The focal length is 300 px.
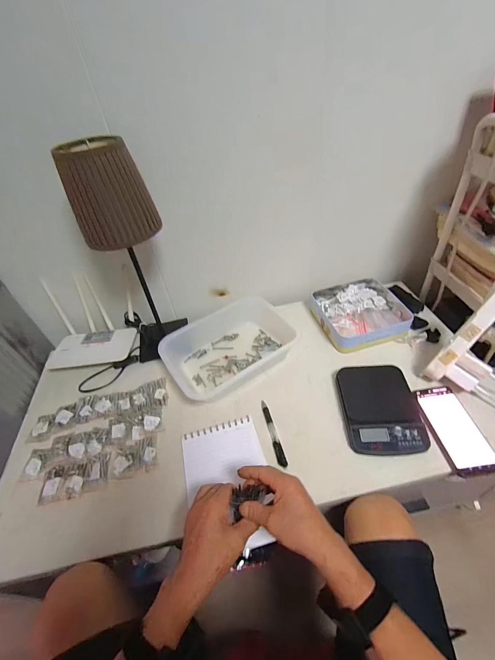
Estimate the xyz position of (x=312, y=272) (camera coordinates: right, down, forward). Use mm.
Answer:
(181, -160, 832)

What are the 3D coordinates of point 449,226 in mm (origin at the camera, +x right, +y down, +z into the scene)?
(462, -237, 683)

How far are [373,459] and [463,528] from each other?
0.519 metres

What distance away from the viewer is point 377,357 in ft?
2.130

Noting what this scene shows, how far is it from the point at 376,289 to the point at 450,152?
33.4 centimetres

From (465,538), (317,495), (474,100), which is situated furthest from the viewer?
(465,538)

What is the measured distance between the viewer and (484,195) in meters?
0.705

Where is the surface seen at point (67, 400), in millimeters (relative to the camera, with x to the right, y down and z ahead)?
(-389, 152, 643)

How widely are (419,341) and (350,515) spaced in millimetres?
413

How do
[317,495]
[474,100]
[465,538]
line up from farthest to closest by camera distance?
[465,538]
[474,100]
[317,495]

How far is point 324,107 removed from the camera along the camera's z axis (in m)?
0.655

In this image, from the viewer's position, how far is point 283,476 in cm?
40.7

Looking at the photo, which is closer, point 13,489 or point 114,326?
point 13,489

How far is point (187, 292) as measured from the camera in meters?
0.799

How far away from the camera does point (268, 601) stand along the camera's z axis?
0.718 meters

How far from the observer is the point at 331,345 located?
2.289ft

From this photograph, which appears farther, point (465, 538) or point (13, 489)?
point (465, 538)

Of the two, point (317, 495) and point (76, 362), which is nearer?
point (317, 495)

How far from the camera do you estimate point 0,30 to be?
60.4 cm

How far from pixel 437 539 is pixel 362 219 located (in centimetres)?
88.4

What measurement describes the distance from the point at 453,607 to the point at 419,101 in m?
1.180

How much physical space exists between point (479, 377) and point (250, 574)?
0.695m

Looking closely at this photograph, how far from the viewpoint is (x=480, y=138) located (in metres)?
0.560
